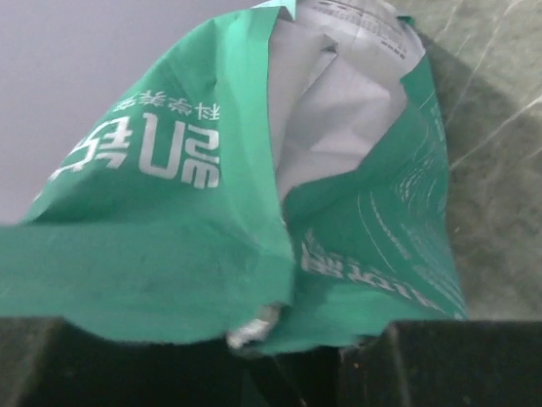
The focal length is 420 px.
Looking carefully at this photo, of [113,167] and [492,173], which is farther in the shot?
[492,173]

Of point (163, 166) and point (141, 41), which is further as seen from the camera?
point (141, 41)

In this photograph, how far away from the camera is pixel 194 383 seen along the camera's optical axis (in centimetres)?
6.8

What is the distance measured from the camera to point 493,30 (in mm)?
288

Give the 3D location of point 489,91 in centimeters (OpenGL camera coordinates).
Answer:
(15.4, 7.9, -28.6)

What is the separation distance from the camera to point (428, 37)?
0.34 m

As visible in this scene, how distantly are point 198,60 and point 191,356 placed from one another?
0.09 m

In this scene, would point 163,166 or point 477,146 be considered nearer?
point 163,166

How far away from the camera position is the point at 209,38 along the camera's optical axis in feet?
0.45

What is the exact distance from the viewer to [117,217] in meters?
0.10

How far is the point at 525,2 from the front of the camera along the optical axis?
0.881 ft

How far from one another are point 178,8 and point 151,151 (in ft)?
1.58

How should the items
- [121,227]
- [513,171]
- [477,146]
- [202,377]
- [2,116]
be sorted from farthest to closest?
[2,116] → [477,146] → [513,171] → [121,227] → [202,377]

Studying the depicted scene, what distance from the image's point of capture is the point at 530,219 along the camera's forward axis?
0.25 meters

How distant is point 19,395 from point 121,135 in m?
0.08

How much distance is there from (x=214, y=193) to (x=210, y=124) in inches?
0.86

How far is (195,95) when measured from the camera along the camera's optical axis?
122mm

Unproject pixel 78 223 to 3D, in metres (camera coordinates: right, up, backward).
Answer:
(-0.042, -0.004, -0.095)

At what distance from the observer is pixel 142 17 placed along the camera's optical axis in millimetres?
516

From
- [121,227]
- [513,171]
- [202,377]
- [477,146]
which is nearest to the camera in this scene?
[202,377]

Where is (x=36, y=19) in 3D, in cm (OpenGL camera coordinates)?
(-26.5, 20.9, -48.8)

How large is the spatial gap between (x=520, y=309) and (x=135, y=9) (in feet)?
1.65

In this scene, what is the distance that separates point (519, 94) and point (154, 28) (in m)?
0.43
